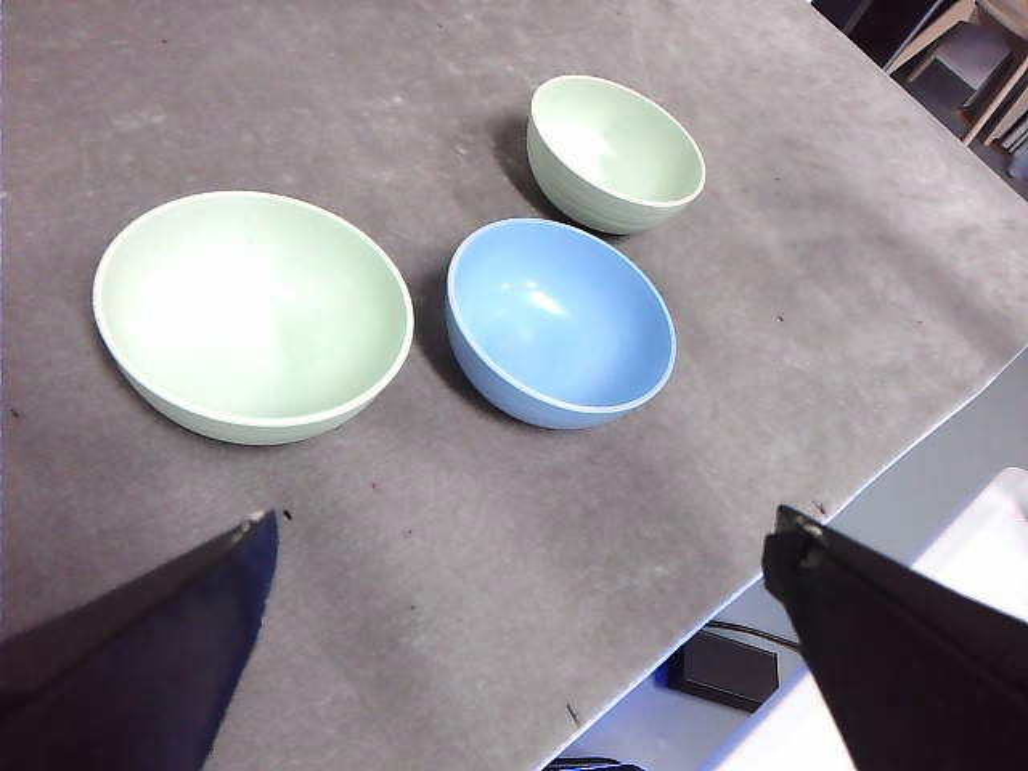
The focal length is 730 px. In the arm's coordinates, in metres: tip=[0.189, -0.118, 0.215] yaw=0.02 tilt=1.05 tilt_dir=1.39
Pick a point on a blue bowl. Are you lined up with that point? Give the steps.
Blue bowl: at (558, 322)
Spot straight below the gripper: (355, 767)
Offset right in the image ≈ 0.089 m
Offset up in the image ≈ 0.256 m
Image right, in the arm's axes = (cos(yaw), sin(yaw)) = (cos(0.02), sin(0.02)) = (1.000, 0.020)
Image up, in the arm's axes = (-sin(yaw), cos(yaw)) = (-0.020, 1.000)
Move = offset right × image right + offset up × image up = 0.089 × (1.000, 0.020) + 0.256 × (-0.020, 1.000) = (0.084, 0.258) m
Goal = tip + move = (0.189, -0.118) + (0.084, 0.258) = (0.273, 0.140) m
Distance to move = √(0.084² + 0.258²) = 0.271 m
Lined up (within 0.02 m)? 0.271 ≥ 0.02, so no
